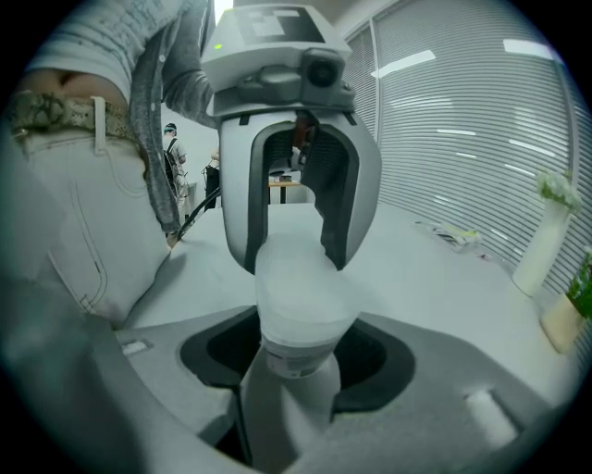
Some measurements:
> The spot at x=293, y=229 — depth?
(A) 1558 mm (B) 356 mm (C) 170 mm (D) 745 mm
(B)
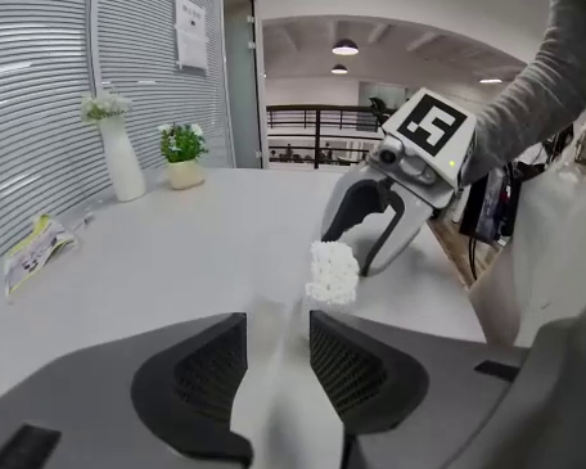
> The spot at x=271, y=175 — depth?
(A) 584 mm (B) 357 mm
(A)
